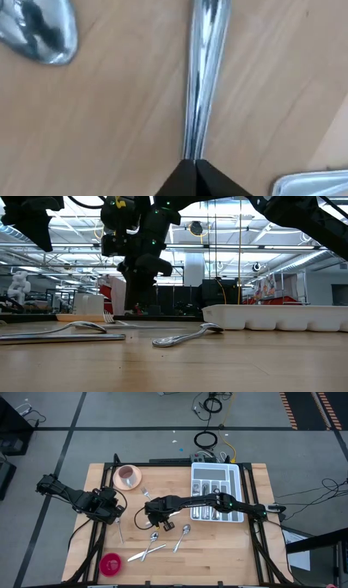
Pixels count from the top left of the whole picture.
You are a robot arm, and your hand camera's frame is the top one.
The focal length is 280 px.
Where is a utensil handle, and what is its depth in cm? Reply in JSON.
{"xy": [202, 62], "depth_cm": 13.9}
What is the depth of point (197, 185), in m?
0.087
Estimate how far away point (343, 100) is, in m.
0.157
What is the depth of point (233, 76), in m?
0.146
